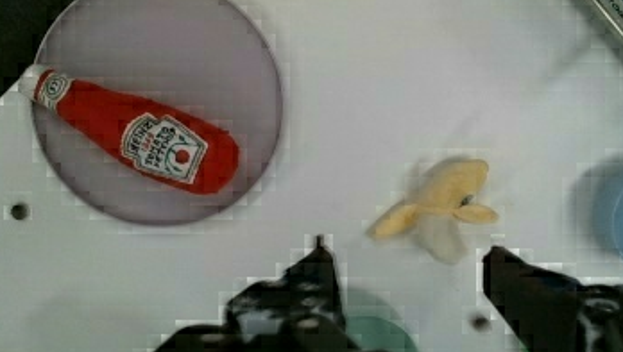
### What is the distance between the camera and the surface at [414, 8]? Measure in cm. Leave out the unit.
58.0

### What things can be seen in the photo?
Ketchup bottle, round plate, small yellowish toy, parts of blue and green round objects, dark gripper fingers, white surface

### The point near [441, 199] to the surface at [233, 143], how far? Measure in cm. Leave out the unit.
22.0

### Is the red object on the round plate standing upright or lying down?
It is lying down on its side.

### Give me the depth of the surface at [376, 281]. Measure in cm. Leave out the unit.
56.9

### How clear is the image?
The image is low resolution and a bit blurry, with visible compression blockiness.

